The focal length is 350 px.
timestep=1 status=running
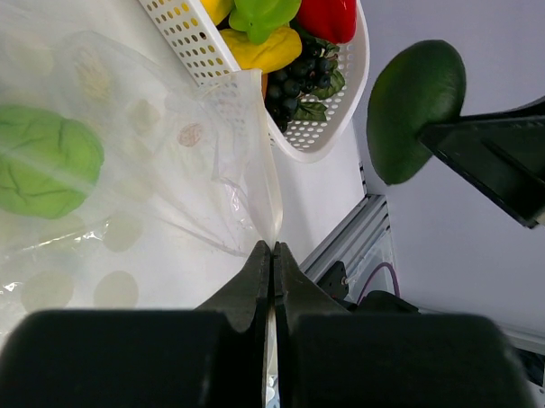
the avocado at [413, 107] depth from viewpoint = 212 mm
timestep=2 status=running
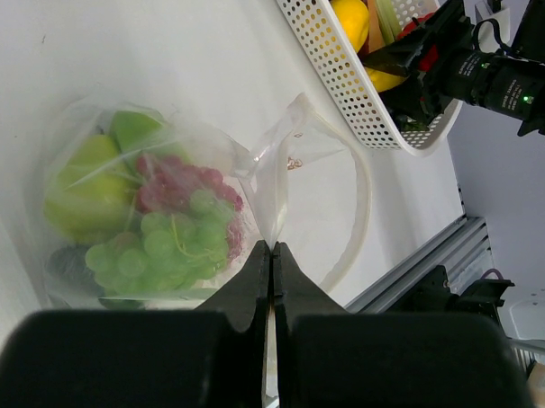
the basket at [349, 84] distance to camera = 449 mm
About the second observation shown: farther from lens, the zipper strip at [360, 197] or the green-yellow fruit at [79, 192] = the zipper strip
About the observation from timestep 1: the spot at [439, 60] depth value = 205 mm
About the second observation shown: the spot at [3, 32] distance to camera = 288 mm
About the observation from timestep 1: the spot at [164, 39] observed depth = 326 mm
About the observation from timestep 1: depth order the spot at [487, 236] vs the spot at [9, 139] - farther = the spot at [487, 236]
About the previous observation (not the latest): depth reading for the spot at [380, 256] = 737 mm
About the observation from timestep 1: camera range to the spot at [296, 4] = 288 mm
